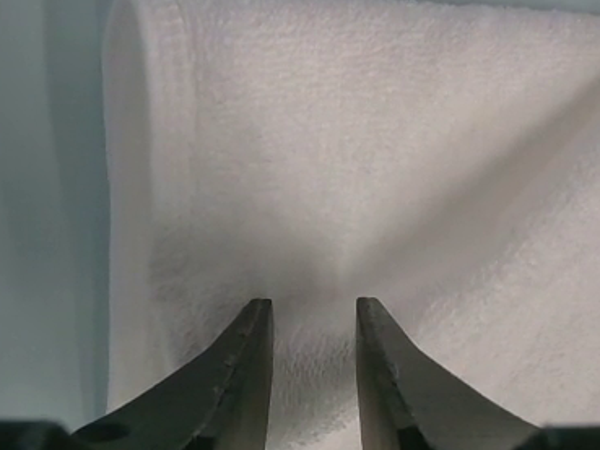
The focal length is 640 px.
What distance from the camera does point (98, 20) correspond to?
14.8 cm

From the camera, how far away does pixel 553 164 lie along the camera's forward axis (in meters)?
0.187

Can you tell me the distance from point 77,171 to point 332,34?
2.60 inches

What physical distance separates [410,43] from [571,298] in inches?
4.06

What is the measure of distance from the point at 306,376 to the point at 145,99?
0.076m

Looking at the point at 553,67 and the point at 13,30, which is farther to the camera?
the point at 553,67

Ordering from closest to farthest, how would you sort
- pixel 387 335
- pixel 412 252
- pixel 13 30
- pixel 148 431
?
pixel 148 431 < pixel 387 335 < pixel 13 30 < pixel 412 252

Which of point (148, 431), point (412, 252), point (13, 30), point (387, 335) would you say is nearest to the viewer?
point (148, 431)

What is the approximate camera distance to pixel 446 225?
17.5 cm

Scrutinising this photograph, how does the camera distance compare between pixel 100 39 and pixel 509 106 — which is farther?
pixel 509 106

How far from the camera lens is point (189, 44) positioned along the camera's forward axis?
0.411 ft

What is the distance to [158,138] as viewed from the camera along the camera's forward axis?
12.6cm

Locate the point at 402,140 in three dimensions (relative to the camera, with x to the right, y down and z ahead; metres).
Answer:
(0.025, -0.021, 0.158)

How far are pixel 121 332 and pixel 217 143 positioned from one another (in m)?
0.048

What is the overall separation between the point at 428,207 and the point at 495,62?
42 mm

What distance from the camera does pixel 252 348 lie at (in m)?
0.112

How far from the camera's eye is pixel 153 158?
127mm

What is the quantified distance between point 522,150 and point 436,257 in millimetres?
42

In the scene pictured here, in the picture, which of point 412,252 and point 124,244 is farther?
point 412,252

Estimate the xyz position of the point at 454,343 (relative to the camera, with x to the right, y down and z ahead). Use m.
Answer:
(0.043, 0.033, 0.176)

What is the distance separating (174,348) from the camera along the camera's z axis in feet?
0.472

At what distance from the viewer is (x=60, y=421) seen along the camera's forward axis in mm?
154

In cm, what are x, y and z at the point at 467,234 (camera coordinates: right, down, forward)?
(4.7, 0.3, 17.7)
